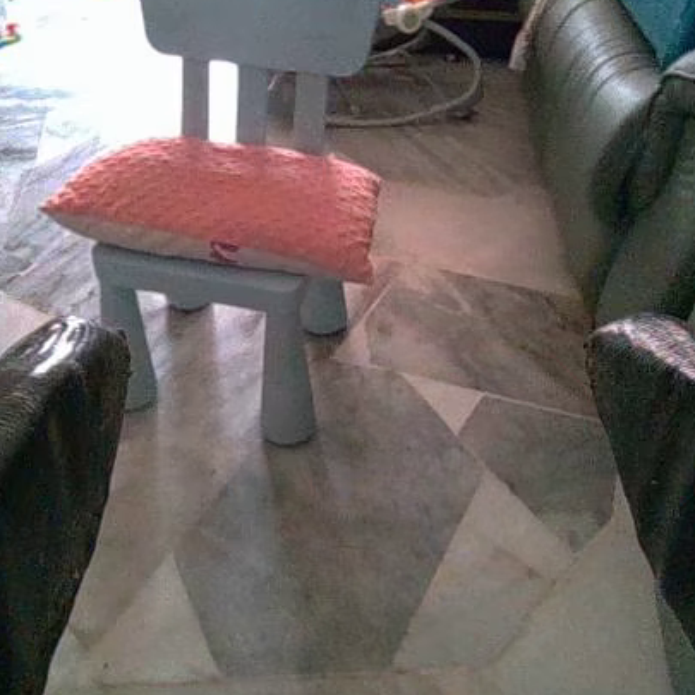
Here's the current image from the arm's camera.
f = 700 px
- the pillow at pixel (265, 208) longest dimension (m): 0.402
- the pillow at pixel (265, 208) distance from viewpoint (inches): 35.0
